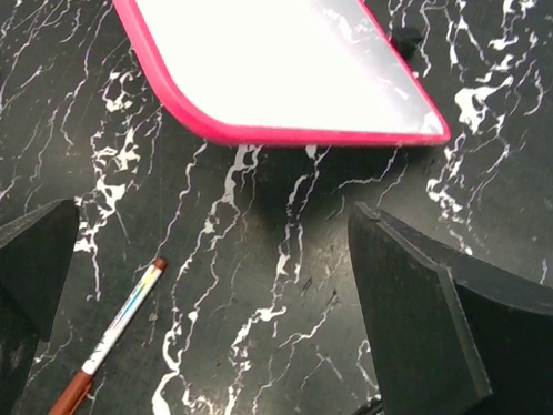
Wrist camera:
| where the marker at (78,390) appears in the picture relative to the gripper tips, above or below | Below. |
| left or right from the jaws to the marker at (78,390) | Left. |
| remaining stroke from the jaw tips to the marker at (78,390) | 0.5 inches. |
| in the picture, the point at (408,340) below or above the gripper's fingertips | Below. |
